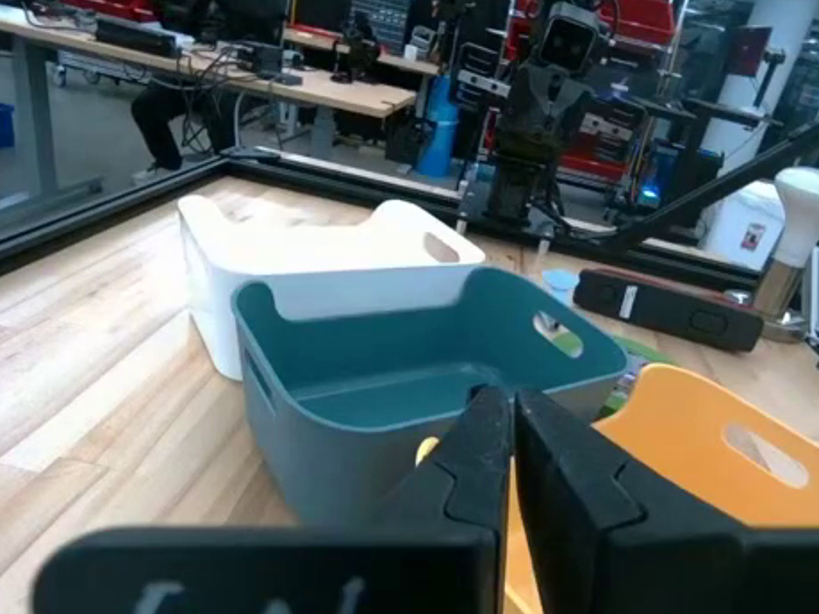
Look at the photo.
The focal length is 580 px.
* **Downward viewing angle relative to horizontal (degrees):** 26
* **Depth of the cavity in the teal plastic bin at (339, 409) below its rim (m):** 0.08
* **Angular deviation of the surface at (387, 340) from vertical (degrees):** 13
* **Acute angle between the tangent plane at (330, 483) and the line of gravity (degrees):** 10
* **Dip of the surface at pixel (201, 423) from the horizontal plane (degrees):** 0
